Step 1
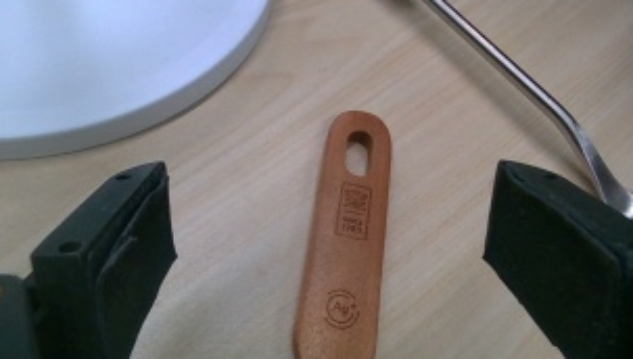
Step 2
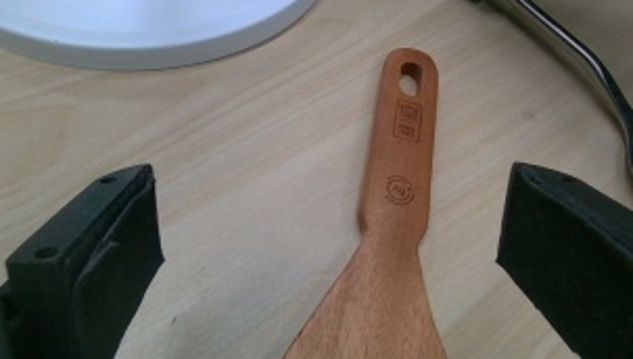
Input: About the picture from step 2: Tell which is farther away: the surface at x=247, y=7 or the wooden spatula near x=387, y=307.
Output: the surface at x=247, y=7
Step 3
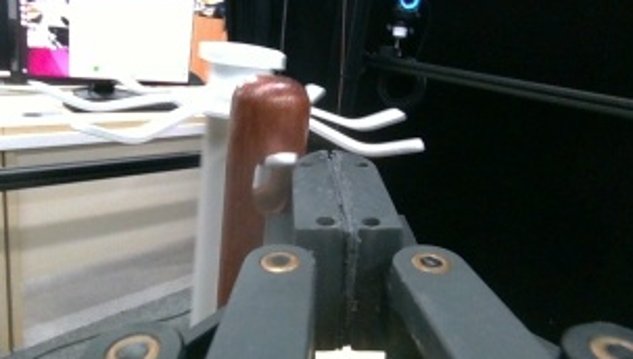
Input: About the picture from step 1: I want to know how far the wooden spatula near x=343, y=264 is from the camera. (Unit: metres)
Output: 0.148 m
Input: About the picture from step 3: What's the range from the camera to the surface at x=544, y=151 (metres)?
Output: 1.166 m
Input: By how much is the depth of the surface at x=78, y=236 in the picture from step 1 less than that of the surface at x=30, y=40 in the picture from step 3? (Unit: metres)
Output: 1.282 m
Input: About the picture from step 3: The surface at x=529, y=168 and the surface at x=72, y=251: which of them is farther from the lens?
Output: the surface at x=72, y=251
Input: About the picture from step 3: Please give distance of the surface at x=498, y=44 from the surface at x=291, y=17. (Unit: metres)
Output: 0.562 m
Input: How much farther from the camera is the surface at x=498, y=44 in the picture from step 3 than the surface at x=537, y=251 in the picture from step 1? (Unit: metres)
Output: 1.121 m
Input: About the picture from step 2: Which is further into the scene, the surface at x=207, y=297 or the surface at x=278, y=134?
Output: the surface at x=278, y=134
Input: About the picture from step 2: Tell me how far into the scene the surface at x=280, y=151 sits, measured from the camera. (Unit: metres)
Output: 0.178 m
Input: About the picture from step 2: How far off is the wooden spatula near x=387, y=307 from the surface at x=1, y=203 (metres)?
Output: 0.134 m
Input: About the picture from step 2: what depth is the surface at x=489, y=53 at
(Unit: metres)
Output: 0.229 m
